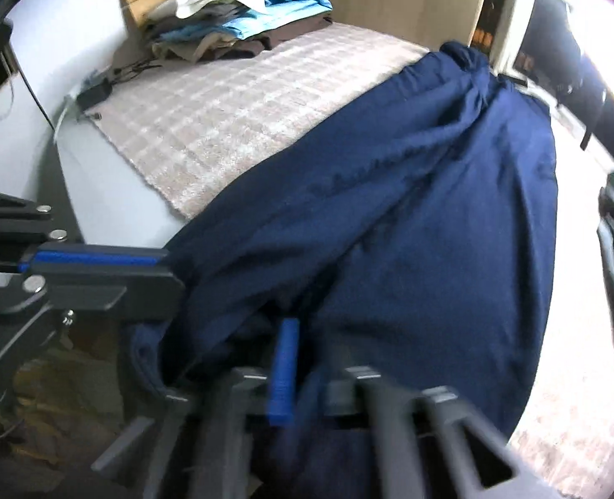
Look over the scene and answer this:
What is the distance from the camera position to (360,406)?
6.7 cm

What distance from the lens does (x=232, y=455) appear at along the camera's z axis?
0.044m

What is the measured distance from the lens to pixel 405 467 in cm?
3.8

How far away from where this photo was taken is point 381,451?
0.146ft

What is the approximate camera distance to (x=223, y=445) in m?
0.046

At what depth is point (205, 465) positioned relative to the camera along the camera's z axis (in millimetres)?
38

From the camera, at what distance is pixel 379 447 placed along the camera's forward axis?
46mm

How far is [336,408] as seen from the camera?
0.067m
